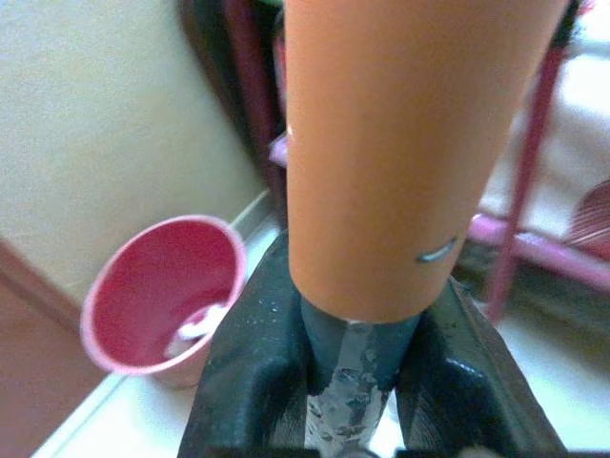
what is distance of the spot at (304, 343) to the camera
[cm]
About 6.5 cm from the camera.
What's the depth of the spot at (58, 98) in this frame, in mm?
Roughly 558 mm from the viewpoint.
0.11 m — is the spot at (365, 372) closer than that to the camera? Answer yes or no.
Yes.
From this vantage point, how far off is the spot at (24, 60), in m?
I'd say 0.508 m.
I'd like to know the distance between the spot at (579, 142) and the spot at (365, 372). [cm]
Close to 50.0 cm.
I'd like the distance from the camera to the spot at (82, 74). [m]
Depth: 0.573 m.
